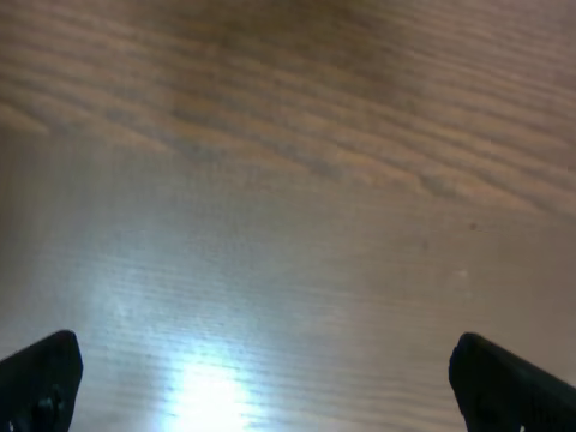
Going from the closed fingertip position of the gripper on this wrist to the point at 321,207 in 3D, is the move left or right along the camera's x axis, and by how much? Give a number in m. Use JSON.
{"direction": "right", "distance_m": 0.029}

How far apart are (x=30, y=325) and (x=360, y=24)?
283mm

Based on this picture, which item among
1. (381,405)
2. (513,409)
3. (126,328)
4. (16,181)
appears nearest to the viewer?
(513,409)

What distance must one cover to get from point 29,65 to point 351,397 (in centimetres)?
30.3

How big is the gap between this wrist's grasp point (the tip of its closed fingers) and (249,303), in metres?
0.17

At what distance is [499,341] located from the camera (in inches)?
12.23

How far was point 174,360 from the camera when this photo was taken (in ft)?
0.84

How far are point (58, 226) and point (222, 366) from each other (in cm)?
14.0

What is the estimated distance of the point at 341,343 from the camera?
281 mm

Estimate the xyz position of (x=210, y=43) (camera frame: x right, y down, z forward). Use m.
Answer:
(-0.047, -0.104, 0.234)

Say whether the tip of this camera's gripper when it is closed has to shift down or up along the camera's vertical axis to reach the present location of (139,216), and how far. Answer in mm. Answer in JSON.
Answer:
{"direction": "up", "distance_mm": 34}

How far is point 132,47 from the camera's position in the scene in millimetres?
224

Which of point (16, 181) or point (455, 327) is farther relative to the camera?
point (455, 327)

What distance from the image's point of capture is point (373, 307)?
283 mm

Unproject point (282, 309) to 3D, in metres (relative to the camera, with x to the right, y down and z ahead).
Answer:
(-0.004, 0.064, 0.268)

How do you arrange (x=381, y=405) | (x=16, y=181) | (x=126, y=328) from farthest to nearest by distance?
(x=381, y=405) → (x=126, y=328) → (x=16, y=181)

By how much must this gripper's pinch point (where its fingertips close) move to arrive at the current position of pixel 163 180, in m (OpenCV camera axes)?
(-0.071, -0.056, 0.144)

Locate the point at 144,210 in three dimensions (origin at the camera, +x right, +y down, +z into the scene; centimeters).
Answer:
(-9.0, -0.3, 23.8)

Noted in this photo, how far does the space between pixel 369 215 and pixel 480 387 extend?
0.626 feet

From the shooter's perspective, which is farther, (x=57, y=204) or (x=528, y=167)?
(x=528, y=167)

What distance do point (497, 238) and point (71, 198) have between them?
29.6 centimetres

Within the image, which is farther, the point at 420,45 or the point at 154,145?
the point at 420,45

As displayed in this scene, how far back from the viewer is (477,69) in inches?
10.82

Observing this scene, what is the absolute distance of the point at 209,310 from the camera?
0.840 ft

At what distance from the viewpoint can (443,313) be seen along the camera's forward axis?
11.65 inches

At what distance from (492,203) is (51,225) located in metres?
0.30

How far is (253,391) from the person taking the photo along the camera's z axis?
27.1 centimetres
